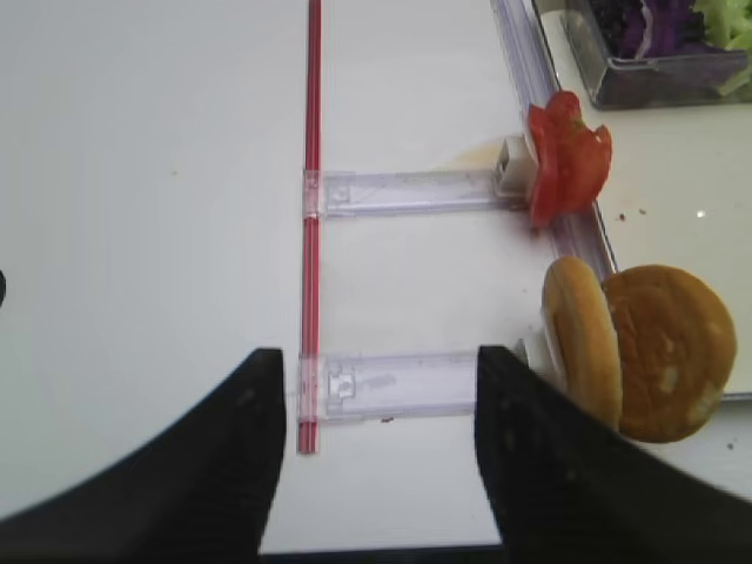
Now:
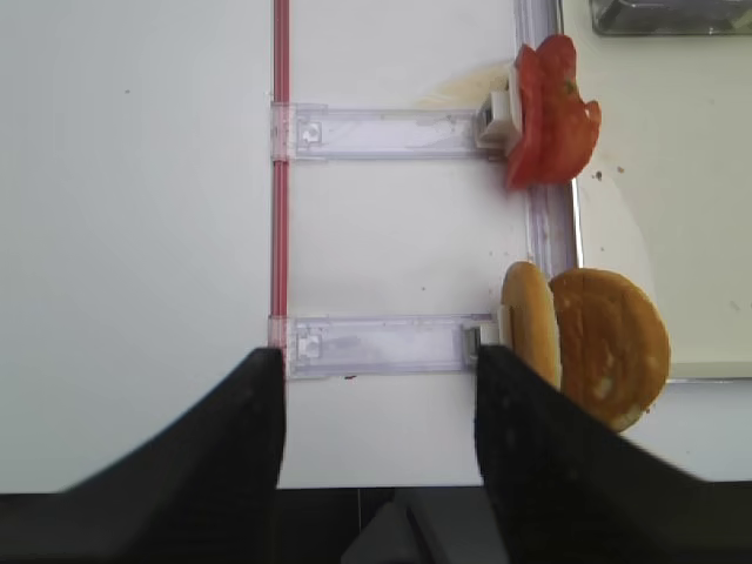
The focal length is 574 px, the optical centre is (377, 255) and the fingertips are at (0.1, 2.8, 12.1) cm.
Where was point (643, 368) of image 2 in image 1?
[706, 338]
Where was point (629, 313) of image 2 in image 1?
[678, 288]
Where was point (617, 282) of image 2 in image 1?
[659, 267]
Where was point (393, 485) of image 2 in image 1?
[423, 546]
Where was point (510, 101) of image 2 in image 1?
[524, 142]
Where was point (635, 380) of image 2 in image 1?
[701, 354]
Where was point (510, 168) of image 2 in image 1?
[532, 205]
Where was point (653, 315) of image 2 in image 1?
[702, 285]
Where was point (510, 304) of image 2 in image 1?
[552, 311]
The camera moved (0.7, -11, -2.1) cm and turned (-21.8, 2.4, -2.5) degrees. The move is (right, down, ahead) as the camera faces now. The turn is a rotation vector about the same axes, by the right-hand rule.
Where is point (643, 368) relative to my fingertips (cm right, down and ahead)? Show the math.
Match in image 1: (706, 338)
Lens distortion: small
Corrected for the turn = (706, 338) rotated by (21.8, -2.4, 2.5) degrees = (680, 131)
Disparity in y = 131 - 368 = -237 px
Pixels from centre = 131 - 255 = -124 px
Depth = (focal length · move down - pixels from centre · move ahead) / disparity = (574 · (-11) - (-124) · (-2.1)) / (-237) = (-6314 - 260.4) / (-237) = -6574.4 / (-237) = 27.7 cm
Right of the camera = (x - centre x) · depth / focal length = (643 - 377) · 27.7 / 574 = 12.8 cm
Down from the camera = (y - centre y) · depth / focal length = (368 - 255) · 27.7 / 574 = 5.5 cm
From the fingertips = (right, down, depth) - fingertips = (12.8, 5.5, 27.7) - (0.1, 2.8, 12.1) = (12.7, 2.7, 15.6) cm
Between the fingers? no
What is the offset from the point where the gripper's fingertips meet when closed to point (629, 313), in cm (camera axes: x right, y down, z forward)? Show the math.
Match in image 1: (678, 288)
Lens distortion: small
Corrected for the turn = (678, 288) rotated by (21.8, -2.4, 2.5) degrees = (664, 78)
Disparity in y = 78 - 313 = -235 px
Pixels from centre = 78 - 255 = -177 px
Depth = (focal length · move down - pixels from centre · move ahead) / disparity = (574 · (-11) - (-177) · (-2.1)) / (-235) = (-6314 - 371.7) / (-235) = -6685.7 / (-235) = 28.4 cm
Right of the camera = (x - centre x) · depth / focal length = (629 - 377) · 28.4 / 574 = 12.5 cm
Down from the camera = (y - centre y) · depth / focal length = (313 - 255) · 28.4 / 574 = 2.9 cm
From the fingertips = (right, down, depth) - fingertips = (12.5, 2.9, 28.4) - (0.1, 2.8, 12.1) = (12.4, 0.1, 16.3) cm
Between the fingers? no
